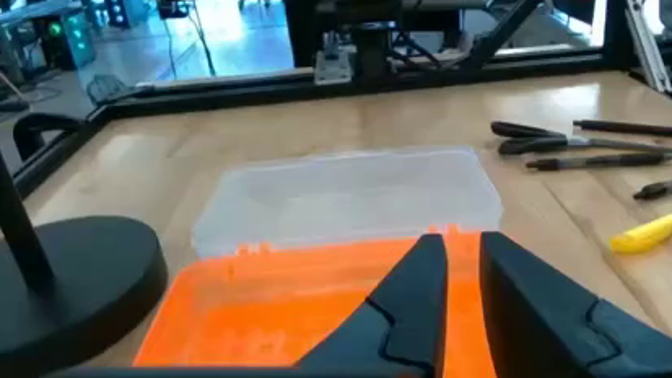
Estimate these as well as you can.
- Is the gripper to the left of the orange box at pixel (x=464, y=285) in the image?
- Yes.
- What forward advance puts the fingertips level with the orange box at pixel (x=464, y=285)? Reply in plain English.
- Looks like 20.3 cm.
- How should the TCP move vertically in its camera image, up or down, to point straight at the orange box at pixel (x=464, y=285)? Reply in plain English.
- Go down.
